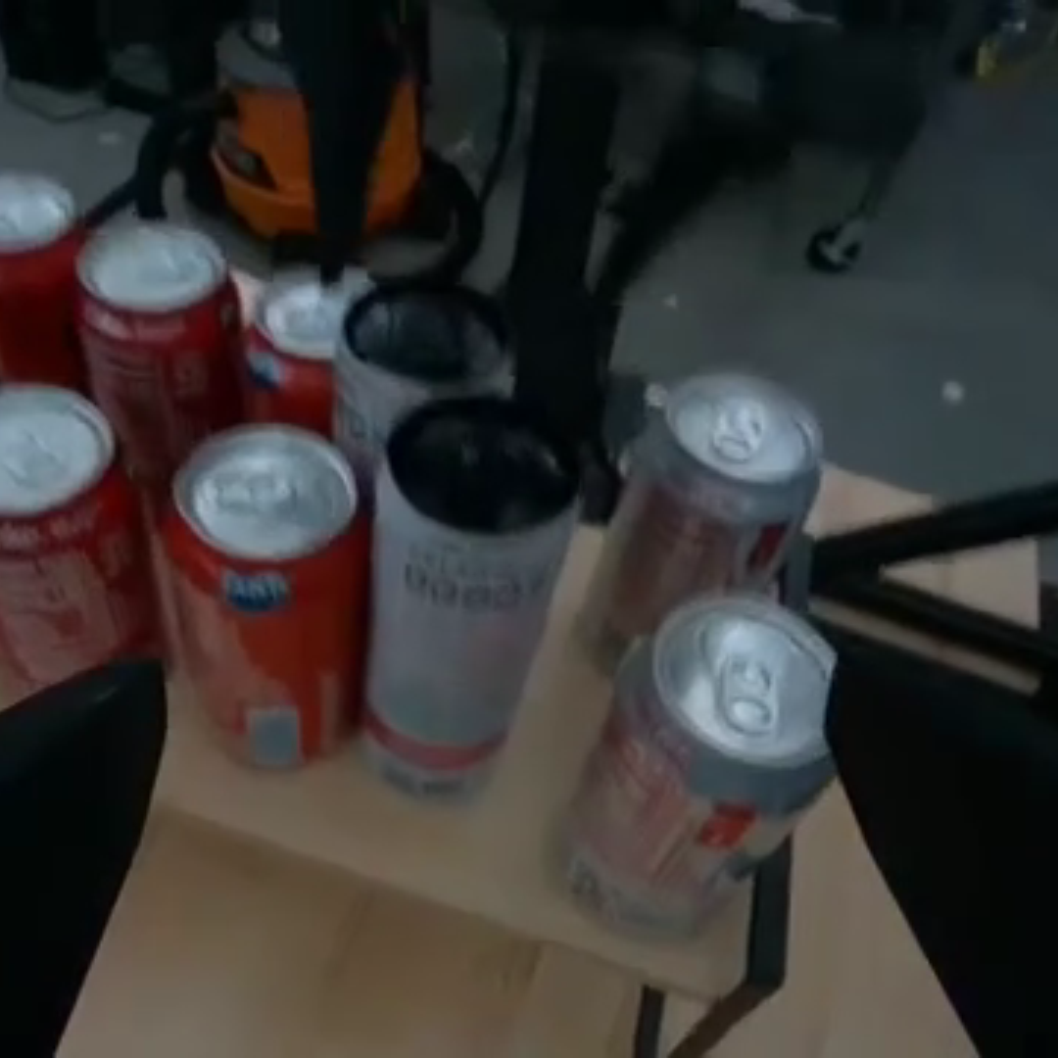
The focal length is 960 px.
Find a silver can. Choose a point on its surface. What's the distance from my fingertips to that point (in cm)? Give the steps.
Where the fingertips would meet: at (509, 704), depth ≈ 11.0 cm
Silver can: at (692, 750), depth ≈ 25.5 cm
Forward = object depth − fingertip depth = 25.5 − 11.0 = 14.5 cm
Right of the fingertips ≈ 6.3 cm
Down from the fingertips ≈ 3.8 cm
Distance = √(forward² + right² + down²) = √(14.5² + 6.3² + 3.8²) = 16.3 cm
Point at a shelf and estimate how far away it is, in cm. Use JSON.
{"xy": [445, 859], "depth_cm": 34.6}
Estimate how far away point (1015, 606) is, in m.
0.623
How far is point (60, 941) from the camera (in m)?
0.082
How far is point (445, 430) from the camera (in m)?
0.269
